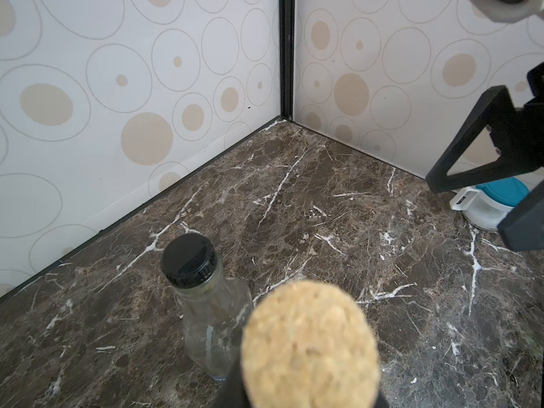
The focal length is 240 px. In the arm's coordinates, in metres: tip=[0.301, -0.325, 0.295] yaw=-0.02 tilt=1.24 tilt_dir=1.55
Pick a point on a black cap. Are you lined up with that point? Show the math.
Black cap: at (189, 258)
Where the gripper would land if lowered straight down: (297, 345)
Gap right in the picture ≈ -0.060 m
Gap up in the picture ≈ 0.046 m
Picture right, in the arm's axes = (cos(yaw), sin(yaw)) = (cos(-0.02), sin(-0.02)) = (1.000, -0.020)
Picture up, in the arm's axes = (-sin(yaw), cos(yaw)) = (0.020, 1.000)
Move = gap right * picture right + gap up * picture up = -0.060 * (1.000, -0.020) + 0.046 * (0.020, 1.000) = (-0.059, 0.047) m
Target = tip + move = (0.301, -0.325) + (-0.059, 0.047) = (0.242, -0.278) m
Distance to move = sqrt((-0.059)^2 + 0.047^2) = 0.075 m
Lined up (within 0.02 m)? 0.075 >= 0.02, so no
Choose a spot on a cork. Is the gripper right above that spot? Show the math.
Cork: at (329, 365)
Where the gripper would land if lowered straight down: (297, 345)
Gap right in the picture ≈ 0.007 m
Gap up in the picture ≈ -0.014 m
Picture right, in the arm's axes = (cos(yaw), sin(yaw)) = (cos(-0.02), sin(-0.02)) = (1.000, -0.020)
Picture up, in the arm's axes = (-sin(yaw), cos(yaw)) = (0.020, 1.000)
Move = gap right * picture right + gap up * picture up = 0.007 * (1.000, -0.020) + (-0.014) * (0.020, 1.000) = (0.007, -0.014) m
Target = tip + move = (0.301, -0.325) + (0.007, -0.014) = (0.308, -0.339) m
Distance to move = sqrt(0.007^2 + (-0.014)^2) = 0.016 m
Lined up (within 0.02 m)? 0.016 < 0.02, so yes
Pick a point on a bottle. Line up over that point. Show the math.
Bottle: at (214, 297)
Where the gripper would land if lowered straight down: (297, 345)
Gap right in the picture ≈ -0.053 m
Gap up in the picture ≈ 0.040 m
Picture right, in the arm's axes = (cos(yaw), sin(yaw)) = (cos(-0.02), sin(-0.02)) = (1.000, -0.020)
Picture up, in the arm's axes = (-sin(yaw), cos(yaw)) = (0.020, 1.000)
Move = gap right * picture right + gap up * picture up = -0.053 * (1.000, -0.020) + 0.040 * (0.020, 1.000) = (-0.052, 0.041) m
Target = tip + move = (0.301, -0.325) + (-0.052, 0.041) = (0.249, -0.284) m
Distance to move = sqrt((-0.052)^2 + 0.041^2) = 0.066 m
Lined up before moving (within 0.02 m)? 0.066 >= 0.02, so no
